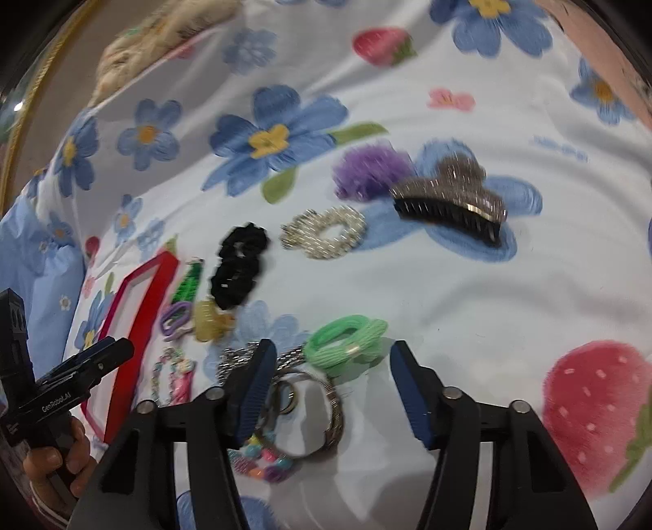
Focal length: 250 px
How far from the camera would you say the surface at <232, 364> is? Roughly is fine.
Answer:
0.19 m
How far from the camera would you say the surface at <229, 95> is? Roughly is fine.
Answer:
0.36 m
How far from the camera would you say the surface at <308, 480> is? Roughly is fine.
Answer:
0.11 m
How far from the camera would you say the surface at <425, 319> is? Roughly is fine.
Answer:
0.15 m
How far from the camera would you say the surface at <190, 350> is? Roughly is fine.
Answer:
0.21 m
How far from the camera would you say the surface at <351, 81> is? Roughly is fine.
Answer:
0.35 m
